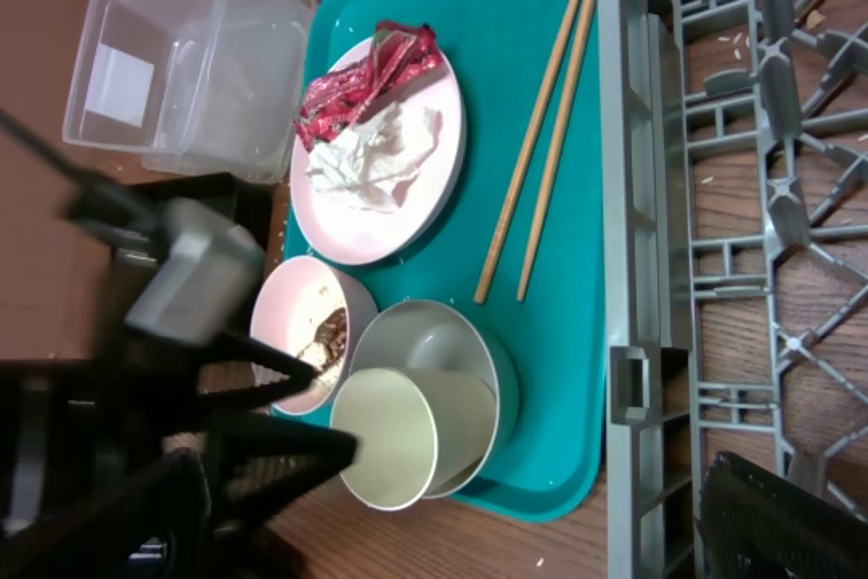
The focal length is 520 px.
I'm curious how wide the tissue near (365, 166) is.
78 millimeters
